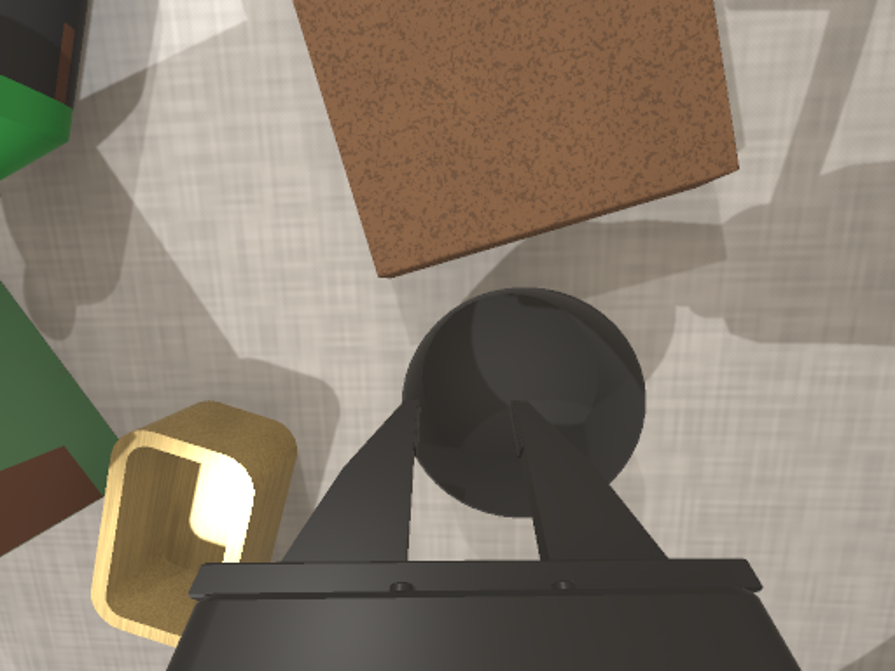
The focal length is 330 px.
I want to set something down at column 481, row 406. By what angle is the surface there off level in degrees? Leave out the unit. 0
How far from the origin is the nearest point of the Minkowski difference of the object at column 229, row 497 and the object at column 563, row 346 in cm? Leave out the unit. 8.3
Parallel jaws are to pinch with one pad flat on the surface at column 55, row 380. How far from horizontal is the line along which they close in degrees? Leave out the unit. 0
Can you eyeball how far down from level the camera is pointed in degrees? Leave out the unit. 81
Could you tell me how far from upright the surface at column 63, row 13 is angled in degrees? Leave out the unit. 17
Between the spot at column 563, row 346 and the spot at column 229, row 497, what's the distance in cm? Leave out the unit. 21.7
